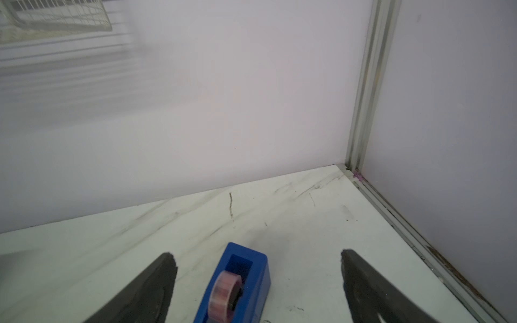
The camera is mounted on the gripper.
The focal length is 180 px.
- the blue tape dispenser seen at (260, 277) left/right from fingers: Right: 0.5cm
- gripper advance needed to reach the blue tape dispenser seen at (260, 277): 7.1cm
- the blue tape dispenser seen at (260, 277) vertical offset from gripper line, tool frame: Down: 12.6cm
